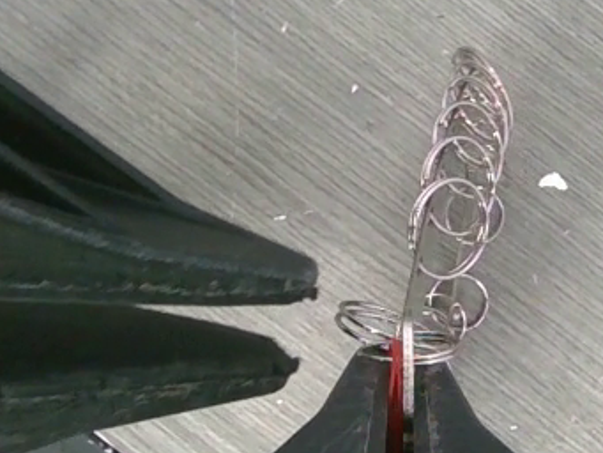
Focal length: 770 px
Q1. how far away is pixel 297,246 from the camera in this shot
Answer in inches.
A1. 11.8

Q2. What's the camera depth reading for pixel 299,241 (inches)?
A2. 11.8

Q3. Please tell me the depth of pixel 69,268 as seen from the camera. Answer in inches.
A3. 4.5

